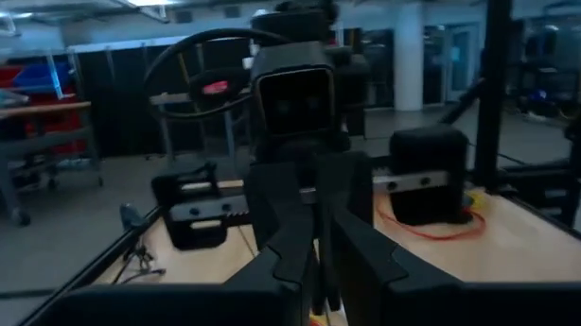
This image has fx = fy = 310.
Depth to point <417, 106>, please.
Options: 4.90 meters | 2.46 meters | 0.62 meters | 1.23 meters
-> 4.90 meters
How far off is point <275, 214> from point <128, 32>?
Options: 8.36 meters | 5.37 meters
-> 5.37 meters
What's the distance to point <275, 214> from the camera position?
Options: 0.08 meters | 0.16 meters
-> 0.16 meters
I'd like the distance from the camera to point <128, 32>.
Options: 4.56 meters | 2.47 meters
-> 4.56 meters
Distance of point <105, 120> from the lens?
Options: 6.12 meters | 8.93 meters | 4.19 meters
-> 4.19 meters
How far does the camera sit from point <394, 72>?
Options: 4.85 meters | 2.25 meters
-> 4.85 meters
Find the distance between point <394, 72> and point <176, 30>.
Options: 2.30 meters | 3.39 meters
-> 3.39 meters
